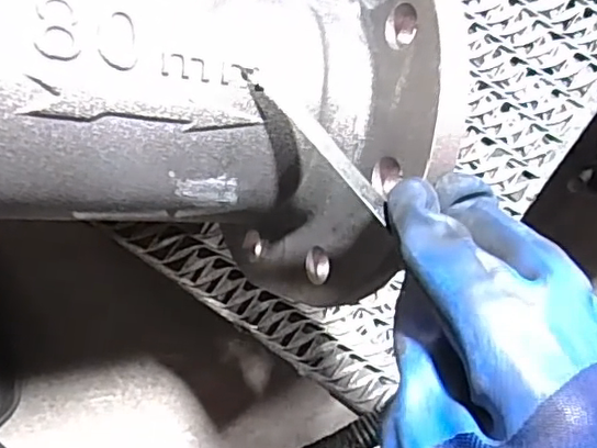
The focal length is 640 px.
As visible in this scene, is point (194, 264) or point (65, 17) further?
point (194, 264)

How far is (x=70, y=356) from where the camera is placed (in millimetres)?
596

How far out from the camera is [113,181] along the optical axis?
0.23 meters

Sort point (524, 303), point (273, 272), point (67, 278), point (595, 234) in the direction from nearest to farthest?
point (524, 303) < point (273, 272) < point (67, 278) < point (595, 234)

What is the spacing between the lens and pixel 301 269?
1.023 ft

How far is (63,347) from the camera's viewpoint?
592 millimetres

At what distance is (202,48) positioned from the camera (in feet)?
0.74

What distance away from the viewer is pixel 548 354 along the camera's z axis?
182 mm

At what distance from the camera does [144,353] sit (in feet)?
2.02

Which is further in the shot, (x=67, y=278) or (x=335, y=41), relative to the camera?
(x=67, y=278)

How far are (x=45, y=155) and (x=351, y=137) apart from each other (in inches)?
4.76

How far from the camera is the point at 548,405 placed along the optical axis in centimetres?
17.3

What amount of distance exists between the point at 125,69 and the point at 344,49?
9.7cm

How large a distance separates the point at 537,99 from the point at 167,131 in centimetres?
30.1

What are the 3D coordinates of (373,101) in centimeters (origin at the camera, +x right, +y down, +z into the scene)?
(3.1, -5.1, 26.6)

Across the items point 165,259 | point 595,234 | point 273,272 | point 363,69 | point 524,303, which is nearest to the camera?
point 524,303

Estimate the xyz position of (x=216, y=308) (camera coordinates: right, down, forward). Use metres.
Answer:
(-0.052, 0.053, 0.408)

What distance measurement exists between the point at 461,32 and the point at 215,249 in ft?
0.71

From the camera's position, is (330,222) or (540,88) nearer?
(330,222)

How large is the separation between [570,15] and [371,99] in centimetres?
24.9

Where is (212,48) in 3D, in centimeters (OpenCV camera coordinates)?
(-3.0, -6.2, 22.8)

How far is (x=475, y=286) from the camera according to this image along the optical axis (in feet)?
0.64

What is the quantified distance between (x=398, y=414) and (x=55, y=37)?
0.520 feet
